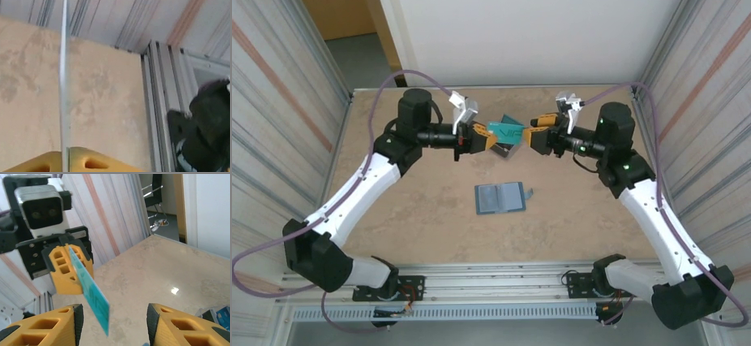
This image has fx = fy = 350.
Input: Taking 260 millimeters as the threshold, is the surface at [24, 145] beyond it from the camera?
a. Yes
b. No
Output: a
Input: Taking 1000 millimeters as the threshold, is the surface at [136, 96] beyond it from the camera?
a. No
b. Yes
Output: a
Input: Taking 300 millimeters as the threshold, is the surface at [23, 133] beyond it from the camera?
a. No
b. Yes
Output: b
Input: Taking 300 millimeters as the threshold, is the surface at [13, 26] beyond it from the camera?
a. No
b. Yes
Output: b
Input: Taking 400 millimeters as the threshold, is the surface at [47, 9] beyond it from the camera?
a. No
b. Yes
Output: b
Input: Taking 2000 millimeters as the threshold, is the surface at [55, 5] beyond it from the camera?
a. Yes
b. No
Output: b
Input: Judge whether the surface at [228, 120] lies more than 880 millimeters away from the camera.
a. Yes
b. No
Output: b
Input: Please estimate how far the surface at [136, 96] lies from the surface at [228, 120].
a. 207 millimeters
b. 52 millimeters
c. 104 millimeters
Output: a
